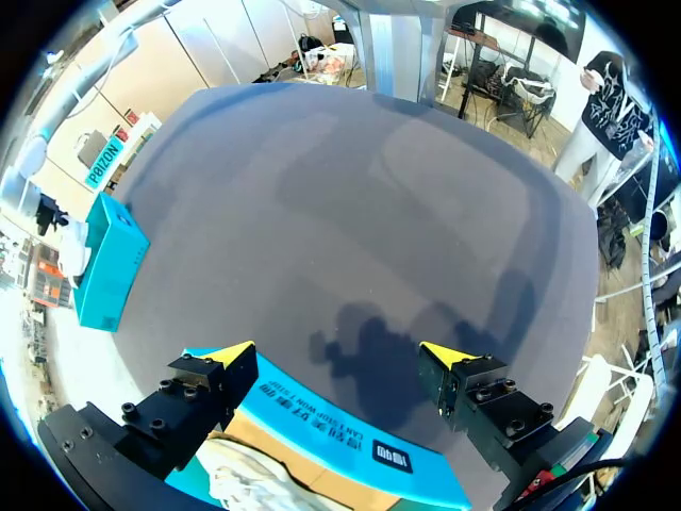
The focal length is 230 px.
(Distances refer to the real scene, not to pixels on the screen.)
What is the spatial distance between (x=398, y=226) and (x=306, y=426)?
30.8 cm

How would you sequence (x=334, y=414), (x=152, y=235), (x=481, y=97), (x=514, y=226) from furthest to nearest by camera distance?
(x=481, y=97)
(x=152, y=235)
(x=514, y=226)
(x=334, y=414)

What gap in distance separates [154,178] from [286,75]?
2392 millimetres

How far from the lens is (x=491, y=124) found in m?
1.315

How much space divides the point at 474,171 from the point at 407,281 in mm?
266

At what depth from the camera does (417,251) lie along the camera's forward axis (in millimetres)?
331

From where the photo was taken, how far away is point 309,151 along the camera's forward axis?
1.400 feet

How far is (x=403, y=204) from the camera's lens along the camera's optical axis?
358 millimetres

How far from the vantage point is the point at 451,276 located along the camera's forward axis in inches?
12.25

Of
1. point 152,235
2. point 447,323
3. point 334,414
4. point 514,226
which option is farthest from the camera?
point 152,235

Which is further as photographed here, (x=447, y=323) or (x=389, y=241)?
(x=389, y=241)

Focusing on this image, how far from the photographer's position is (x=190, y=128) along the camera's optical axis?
58.3cm

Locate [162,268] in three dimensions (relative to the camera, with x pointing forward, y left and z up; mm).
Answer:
(403, 408, -19)

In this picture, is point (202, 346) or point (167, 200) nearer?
point (202, 346)

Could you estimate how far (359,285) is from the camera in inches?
12.94

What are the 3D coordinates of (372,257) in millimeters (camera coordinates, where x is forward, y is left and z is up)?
(339, -52, 5)

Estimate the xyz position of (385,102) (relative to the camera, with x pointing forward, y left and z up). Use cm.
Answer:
(45.1, -11.7, 39.2)

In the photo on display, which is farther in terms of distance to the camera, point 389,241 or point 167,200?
point 167,200

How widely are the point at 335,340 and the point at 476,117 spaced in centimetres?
203.9

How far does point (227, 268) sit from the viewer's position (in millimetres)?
372

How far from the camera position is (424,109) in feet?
1.407

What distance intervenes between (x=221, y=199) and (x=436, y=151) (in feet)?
1.507

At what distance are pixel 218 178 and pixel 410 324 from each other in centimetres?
50.2
